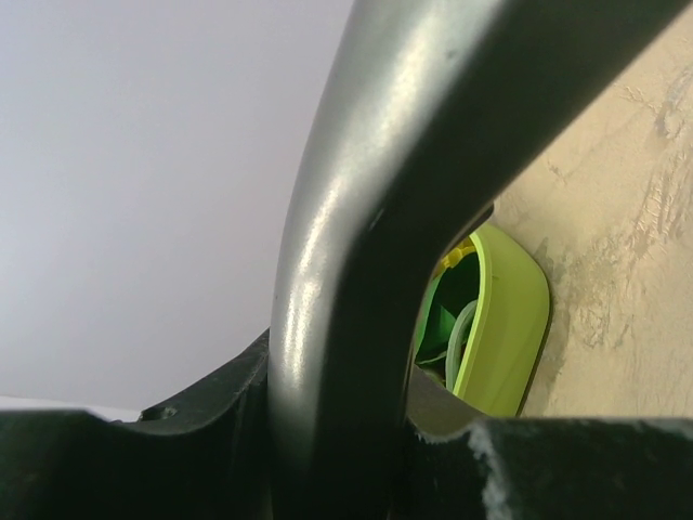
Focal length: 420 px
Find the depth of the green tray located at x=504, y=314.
0.354 m.
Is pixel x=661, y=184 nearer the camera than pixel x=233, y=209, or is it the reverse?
Pixel x=661, y=184 is closest.
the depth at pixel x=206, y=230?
Looks like 0.620 m.
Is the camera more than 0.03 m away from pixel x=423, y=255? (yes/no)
Yes.
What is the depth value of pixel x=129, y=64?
Roughly 0.555 m from the viewpoint.
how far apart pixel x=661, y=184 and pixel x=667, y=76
roughly 0.077 m
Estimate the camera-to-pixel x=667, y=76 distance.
0.288 m from the camera.
